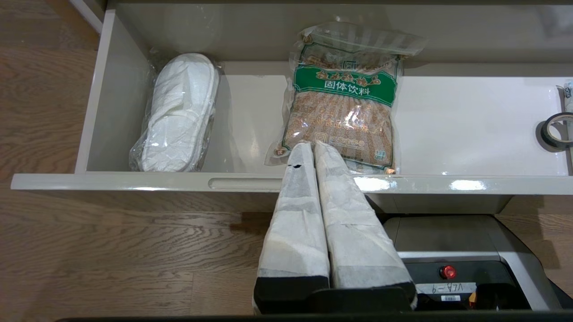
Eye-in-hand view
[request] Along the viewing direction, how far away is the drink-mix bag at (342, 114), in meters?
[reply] Around 0.512 m.
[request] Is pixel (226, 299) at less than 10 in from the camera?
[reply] Nope.
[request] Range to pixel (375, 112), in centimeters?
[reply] Around 51.6 cm.
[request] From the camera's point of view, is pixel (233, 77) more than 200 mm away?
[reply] Yep.
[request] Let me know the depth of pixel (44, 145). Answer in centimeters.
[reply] Around 97.2 cm.
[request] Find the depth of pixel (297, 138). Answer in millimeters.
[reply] Around 508 mm.
